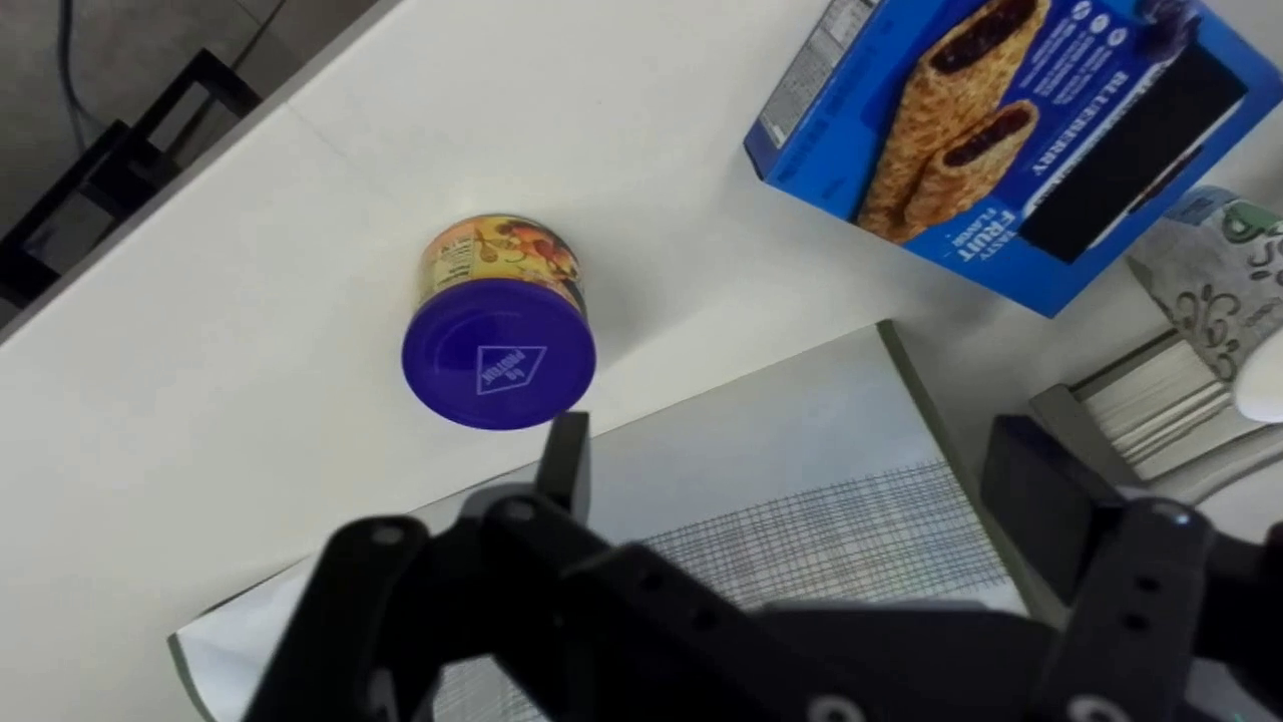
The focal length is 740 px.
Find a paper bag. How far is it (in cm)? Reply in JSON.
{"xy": [762, 450], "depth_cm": 40.1}
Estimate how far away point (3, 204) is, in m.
1.09
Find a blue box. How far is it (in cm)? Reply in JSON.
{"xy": [1002, 149], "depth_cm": 31.5}
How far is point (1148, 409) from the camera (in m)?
0.46
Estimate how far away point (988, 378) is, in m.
0.49
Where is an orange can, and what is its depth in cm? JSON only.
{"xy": [500, 301], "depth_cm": 31.7}
